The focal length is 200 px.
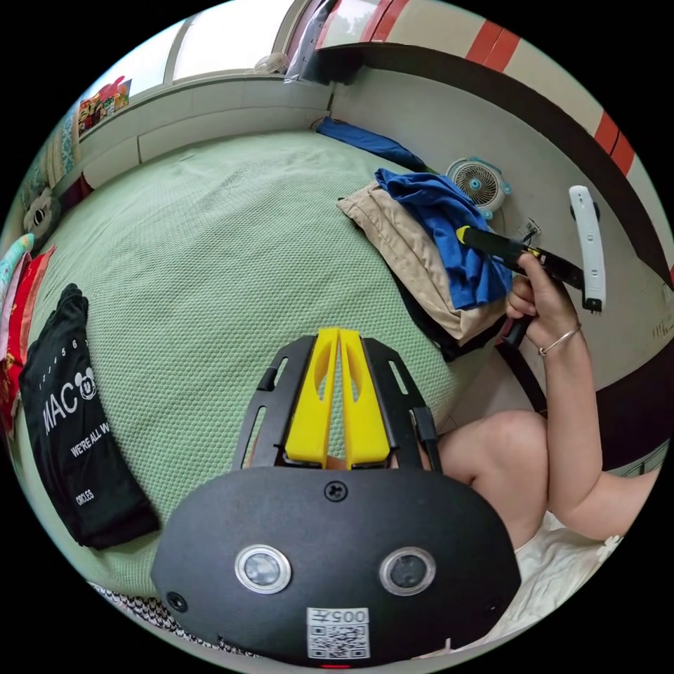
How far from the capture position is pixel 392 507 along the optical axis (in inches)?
1.69

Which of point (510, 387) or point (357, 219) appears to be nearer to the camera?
point (357, 219)

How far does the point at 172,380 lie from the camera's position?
9.74 inches

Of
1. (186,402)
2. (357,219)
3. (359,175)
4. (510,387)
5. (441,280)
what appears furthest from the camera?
(510,387)

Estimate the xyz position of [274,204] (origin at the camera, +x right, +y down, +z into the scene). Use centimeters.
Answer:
(-17.8, -37.2, 44.2)

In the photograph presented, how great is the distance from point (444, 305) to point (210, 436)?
17.83 inches

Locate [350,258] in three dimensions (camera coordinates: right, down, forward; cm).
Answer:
(2.3, -18.5, 41.3)

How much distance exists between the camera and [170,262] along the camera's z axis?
1.023 ft

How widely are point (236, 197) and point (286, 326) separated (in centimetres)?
44.7

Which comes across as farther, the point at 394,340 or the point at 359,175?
the point at 359,175

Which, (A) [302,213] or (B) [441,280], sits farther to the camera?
(A) [302,213]

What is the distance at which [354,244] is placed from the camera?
0.434 meters

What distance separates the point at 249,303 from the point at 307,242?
0.196m

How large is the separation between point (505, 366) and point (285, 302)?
1780 millimetres

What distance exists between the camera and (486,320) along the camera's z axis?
1.021ft

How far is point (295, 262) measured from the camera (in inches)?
15.00

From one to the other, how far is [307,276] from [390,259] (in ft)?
0.596

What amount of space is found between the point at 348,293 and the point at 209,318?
0.262m

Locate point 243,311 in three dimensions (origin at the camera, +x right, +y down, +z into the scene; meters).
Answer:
(-0.170, -0.055, 0.321)

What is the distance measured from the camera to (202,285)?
0.322m

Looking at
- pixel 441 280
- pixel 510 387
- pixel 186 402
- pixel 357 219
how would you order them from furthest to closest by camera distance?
pixel 510 387, pixel 357 219, pixel 441 280, pixel 186 402

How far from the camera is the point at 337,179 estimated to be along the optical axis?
522 millimetres

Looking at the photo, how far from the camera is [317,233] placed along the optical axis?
42.6cm
